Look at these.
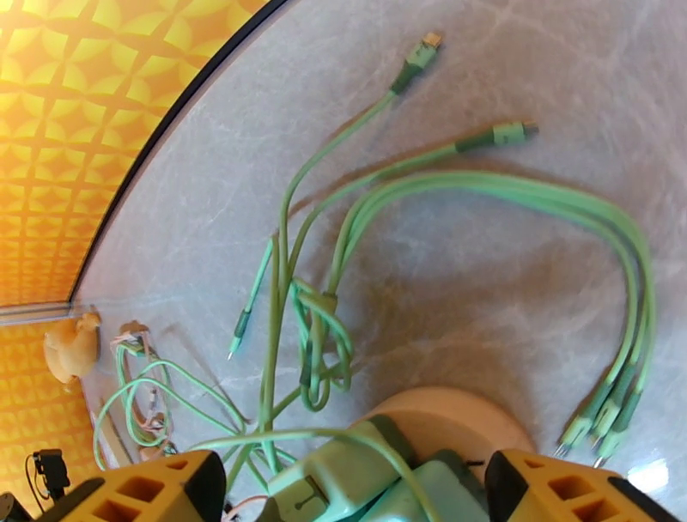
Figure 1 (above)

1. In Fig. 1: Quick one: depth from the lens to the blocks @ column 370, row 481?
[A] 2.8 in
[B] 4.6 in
[B]
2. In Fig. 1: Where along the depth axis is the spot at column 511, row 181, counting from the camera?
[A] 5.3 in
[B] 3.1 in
[A]
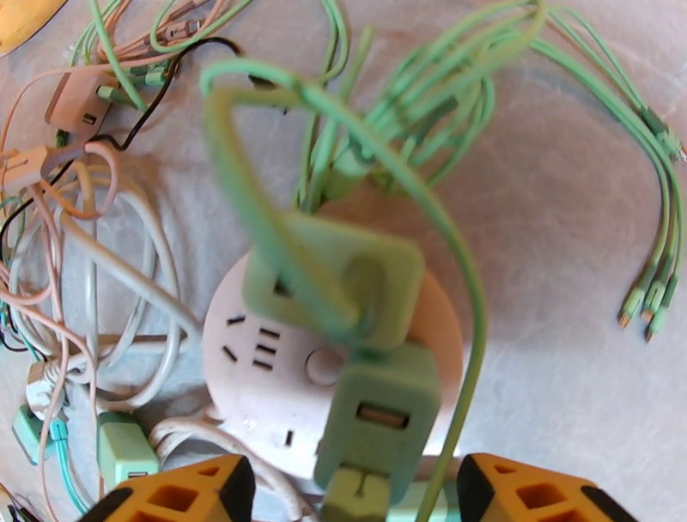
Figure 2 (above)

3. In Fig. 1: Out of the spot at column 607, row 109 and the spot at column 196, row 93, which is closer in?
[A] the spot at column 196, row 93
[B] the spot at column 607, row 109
[B]
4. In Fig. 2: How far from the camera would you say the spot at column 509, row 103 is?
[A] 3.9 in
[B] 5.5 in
[B]
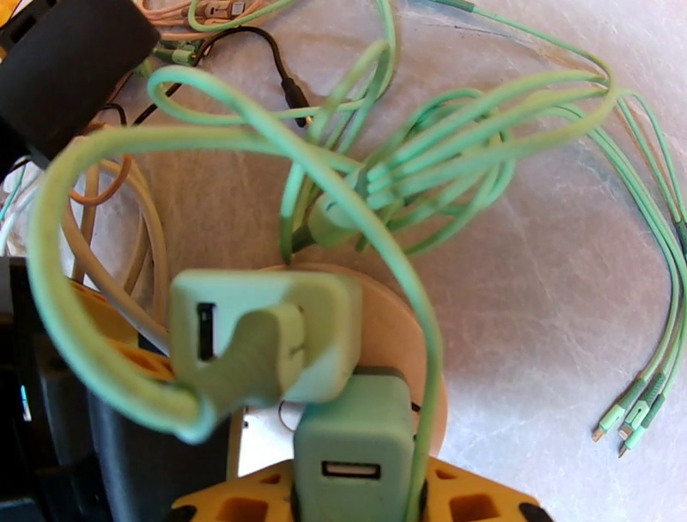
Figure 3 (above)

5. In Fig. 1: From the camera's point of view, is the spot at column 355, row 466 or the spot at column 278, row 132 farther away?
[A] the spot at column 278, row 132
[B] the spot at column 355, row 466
[A]
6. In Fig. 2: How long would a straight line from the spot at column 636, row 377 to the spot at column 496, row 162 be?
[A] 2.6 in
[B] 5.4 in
[B]
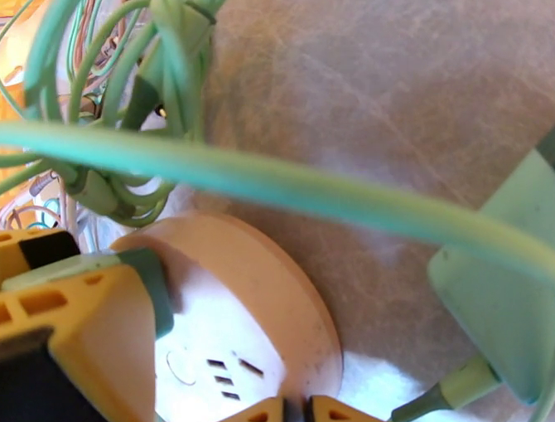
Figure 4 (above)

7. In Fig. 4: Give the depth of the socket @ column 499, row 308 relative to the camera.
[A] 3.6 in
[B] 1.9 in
[B]
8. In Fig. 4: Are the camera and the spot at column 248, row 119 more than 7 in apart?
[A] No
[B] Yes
[A]
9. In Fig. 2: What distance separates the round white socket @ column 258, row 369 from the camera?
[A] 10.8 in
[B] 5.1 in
[B]
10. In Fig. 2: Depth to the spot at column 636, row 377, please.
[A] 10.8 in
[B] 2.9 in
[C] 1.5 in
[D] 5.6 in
[D]
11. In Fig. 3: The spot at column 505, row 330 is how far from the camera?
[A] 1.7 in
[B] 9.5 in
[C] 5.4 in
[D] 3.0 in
[C]
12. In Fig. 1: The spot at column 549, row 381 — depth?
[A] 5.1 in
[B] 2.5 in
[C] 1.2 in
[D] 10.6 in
[A]
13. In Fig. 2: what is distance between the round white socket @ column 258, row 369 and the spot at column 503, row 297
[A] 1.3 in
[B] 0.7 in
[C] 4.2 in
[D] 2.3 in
[C]
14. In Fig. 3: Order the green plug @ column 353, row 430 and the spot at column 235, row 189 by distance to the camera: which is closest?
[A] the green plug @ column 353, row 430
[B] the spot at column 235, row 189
[A]
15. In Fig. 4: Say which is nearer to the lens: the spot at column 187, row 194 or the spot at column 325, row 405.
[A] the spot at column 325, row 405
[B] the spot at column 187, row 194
[A]
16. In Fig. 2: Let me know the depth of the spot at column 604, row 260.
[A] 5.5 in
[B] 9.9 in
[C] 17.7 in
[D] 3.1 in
[A]
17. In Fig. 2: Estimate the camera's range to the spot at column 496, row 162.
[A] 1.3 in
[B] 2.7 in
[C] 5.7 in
[C]
